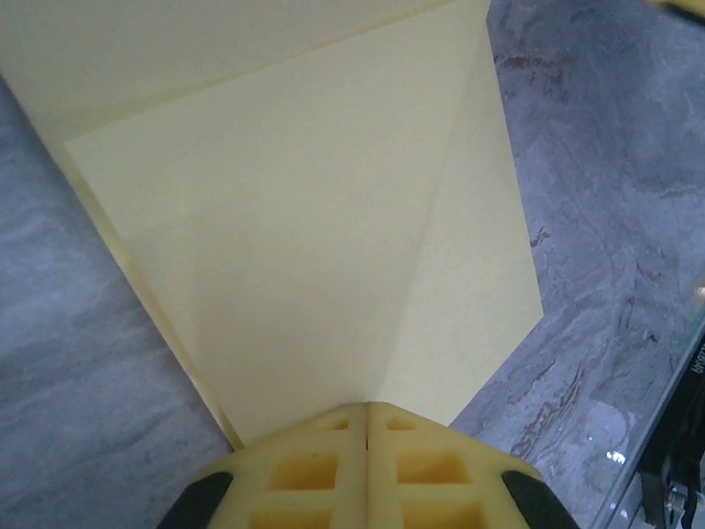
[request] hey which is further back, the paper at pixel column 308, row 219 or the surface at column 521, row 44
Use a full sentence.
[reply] Looking at the paper at pixel column 308, row 219 and the surface at column 521, row 44, the one further back is the surface at column 521, row 44.
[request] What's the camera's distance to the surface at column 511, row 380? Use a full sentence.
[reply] Along the camera's viewing axis, the surface at column 511, row 380 is 13.4 cm out.
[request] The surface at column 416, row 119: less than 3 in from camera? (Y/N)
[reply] N.
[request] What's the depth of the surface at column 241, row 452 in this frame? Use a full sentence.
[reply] In this image, the depth of the surface at column 241, row 452 is roughly 7.0 cm.
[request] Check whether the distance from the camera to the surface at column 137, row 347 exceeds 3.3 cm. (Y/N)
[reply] Y.
